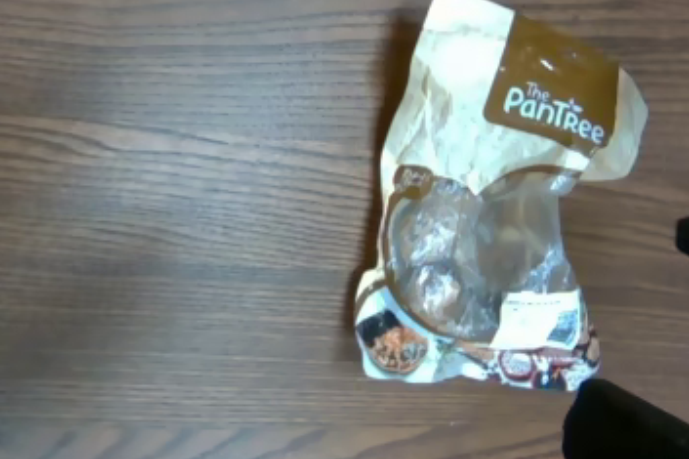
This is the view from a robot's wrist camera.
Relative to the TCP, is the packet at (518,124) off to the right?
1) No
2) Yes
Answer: 2)
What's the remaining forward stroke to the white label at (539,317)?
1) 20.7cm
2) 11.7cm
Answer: 1)
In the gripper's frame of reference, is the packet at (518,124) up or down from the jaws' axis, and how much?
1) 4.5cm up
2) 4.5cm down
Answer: 2)
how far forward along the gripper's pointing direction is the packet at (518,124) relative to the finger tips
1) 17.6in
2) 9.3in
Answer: 2)
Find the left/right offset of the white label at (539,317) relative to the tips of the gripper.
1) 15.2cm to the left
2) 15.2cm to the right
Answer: 2)
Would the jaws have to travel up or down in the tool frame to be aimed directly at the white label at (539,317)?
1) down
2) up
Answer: 1)
